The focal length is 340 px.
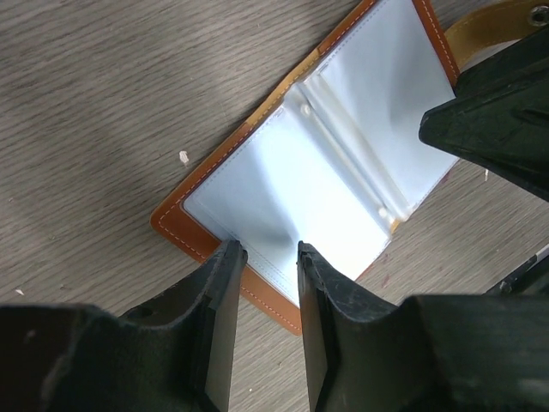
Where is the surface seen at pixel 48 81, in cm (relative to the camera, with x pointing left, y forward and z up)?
(7.5, 11.1, 4.2)

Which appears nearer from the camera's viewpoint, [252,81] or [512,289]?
[252,81]

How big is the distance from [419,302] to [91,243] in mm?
129

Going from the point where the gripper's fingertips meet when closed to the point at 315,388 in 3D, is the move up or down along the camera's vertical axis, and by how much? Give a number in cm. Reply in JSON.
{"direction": "down", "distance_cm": 3.1}

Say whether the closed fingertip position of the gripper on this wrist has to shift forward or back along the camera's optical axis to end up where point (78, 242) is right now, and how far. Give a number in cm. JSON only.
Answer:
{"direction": "back", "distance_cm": 2.0}

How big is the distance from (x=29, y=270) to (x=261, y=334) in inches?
4.29

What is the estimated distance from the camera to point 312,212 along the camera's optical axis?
15.8cm

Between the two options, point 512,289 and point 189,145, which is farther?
point 512,289

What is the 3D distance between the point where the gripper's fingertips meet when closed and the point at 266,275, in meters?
0.018

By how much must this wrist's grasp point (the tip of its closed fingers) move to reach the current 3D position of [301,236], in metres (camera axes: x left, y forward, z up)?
(-0.016, 0.011, 0.005)

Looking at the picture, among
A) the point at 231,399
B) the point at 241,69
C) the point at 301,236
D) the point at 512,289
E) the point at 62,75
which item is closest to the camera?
the point at 62,75

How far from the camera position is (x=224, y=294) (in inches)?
3.77

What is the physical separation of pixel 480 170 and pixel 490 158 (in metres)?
0.091

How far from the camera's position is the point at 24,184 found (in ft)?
0.383

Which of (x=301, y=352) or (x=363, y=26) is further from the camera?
(x=301, y=352)

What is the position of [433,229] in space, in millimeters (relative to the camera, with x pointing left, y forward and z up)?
(-97, 206, -13)

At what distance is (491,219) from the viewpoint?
226 millimetres

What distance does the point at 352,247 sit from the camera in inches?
6.82

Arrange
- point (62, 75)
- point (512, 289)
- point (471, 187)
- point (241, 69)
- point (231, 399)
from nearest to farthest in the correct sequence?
point (62, 75) < point (241, 69) < point (231, 399) < point (471, 187) < point (512, 289)

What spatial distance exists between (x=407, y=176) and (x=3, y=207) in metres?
0.173

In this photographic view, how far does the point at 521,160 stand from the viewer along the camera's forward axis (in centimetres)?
12.2

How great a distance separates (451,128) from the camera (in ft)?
0.434

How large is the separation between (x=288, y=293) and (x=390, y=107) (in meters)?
0.102

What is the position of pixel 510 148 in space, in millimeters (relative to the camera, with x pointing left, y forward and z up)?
(-86, 122, 22)

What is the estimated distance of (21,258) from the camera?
123 mm

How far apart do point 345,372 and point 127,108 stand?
0.368 feet

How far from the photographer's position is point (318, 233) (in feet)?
0.536
